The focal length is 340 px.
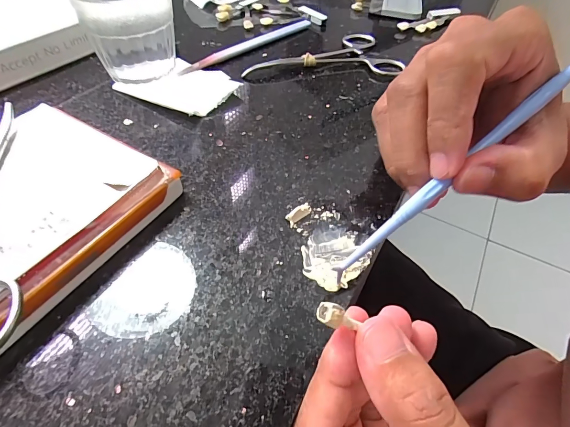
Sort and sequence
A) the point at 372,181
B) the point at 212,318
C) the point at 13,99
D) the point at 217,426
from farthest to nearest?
the point at 13,99, the point at 372,181, the point at 212,318, the point at 217,426

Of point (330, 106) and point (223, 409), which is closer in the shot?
point (223, 409)

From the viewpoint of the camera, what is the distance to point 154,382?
0.118m

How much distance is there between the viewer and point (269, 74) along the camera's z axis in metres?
0.249

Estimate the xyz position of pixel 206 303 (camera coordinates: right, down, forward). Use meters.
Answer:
(-0.032, 0.036, 0.137)

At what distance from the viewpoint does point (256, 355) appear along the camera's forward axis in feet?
0.409

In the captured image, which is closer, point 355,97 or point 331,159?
point 331,159

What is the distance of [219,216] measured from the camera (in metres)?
0.166

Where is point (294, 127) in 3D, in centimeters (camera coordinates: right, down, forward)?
(0.6, -5.4, 21.3)

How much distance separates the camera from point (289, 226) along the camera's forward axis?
0.535 ft

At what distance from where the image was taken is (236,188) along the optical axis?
177mm

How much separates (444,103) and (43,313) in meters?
0.171

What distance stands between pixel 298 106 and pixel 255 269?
0.413 feet

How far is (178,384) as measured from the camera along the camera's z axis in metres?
0.118

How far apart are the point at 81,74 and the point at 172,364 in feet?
0.738

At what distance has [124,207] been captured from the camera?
0.147 meters

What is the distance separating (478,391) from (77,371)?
383 mm

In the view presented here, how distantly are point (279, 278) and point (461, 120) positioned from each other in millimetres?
94

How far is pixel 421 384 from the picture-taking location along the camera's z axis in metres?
0.097

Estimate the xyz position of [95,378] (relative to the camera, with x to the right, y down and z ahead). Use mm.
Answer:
(-65, 57, 118)

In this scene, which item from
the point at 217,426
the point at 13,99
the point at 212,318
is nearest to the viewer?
the point at 217,426

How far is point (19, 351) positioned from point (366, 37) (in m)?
0.311

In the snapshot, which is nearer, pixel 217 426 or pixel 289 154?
pixel 217 426
